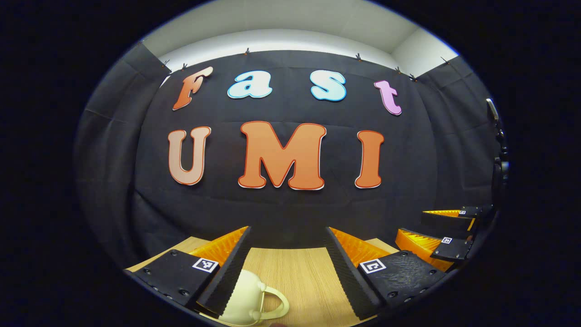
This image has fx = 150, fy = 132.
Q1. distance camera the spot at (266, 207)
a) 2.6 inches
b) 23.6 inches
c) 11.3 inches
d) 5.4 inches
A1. b) 23.6 inches

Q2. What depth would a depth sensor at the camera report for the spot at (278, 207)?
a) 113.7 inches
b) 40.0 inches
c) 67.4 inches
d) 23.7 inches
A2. d) 23.7 inches

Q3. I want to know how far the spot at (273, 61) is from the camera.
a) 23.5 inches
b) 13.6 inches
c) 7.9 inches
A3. a) 23.5 inches

